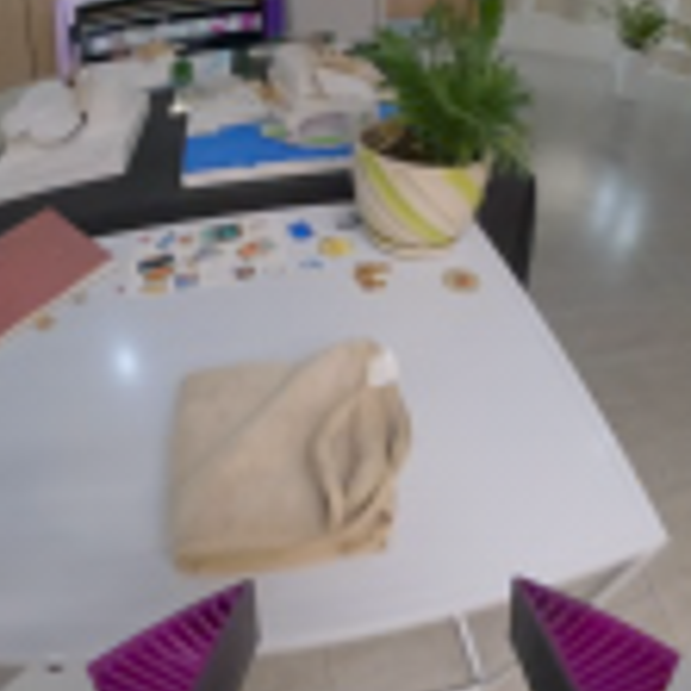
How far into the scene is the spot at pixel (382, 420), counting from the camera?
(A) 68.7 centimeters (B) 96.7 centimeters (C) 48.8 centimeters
C
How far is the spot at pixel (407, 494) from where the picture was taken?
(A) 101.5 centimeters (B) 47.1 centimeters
B
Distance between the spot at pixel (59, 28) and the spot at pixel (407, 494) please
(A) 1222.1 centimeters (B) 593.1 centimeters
B
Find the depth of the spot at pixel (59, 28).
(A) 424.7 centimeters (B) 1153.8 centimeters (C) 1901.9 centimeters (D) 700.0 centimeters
A
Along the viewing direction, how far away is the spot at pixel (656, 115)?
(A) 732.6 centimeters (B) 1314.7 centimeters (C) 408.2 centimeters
C
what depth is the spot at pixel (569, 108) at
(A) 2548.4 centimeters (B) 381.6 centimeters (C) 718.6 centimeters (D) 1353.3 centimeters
B
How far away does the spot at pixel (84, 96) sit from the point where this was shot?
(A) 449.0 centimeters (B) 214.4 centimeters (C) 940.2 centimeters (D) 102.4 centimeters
D
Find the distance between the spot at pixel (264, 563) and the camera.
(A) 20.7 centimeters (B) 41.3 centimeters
B
